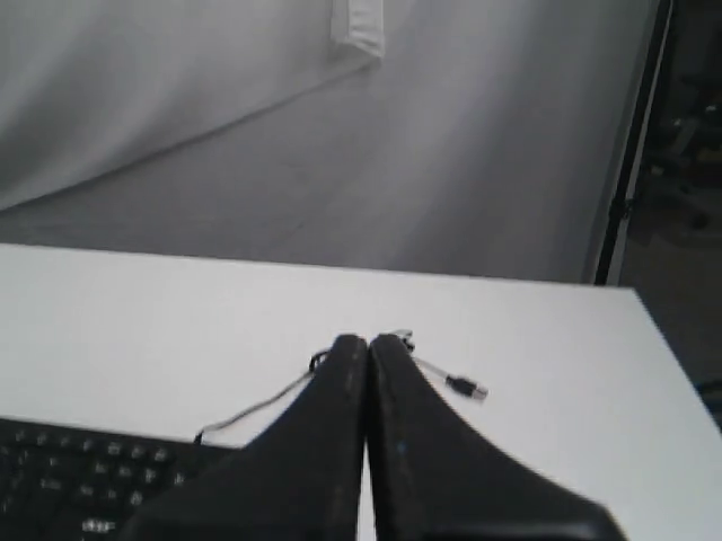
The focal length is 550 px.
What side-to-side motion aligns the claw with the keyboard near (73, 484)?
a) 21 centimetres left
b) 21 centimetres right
a)
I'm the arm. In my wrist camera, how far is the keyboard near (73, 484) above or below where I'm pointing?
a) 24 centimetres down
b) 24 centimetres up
a)
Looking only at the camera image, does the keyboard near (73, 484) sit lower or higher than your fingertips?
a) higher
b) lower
b)
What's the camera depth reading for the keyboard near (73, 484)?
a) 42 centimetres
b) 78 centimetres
a)
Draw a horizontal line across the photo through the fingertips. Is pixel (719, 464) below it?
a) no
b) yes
b)
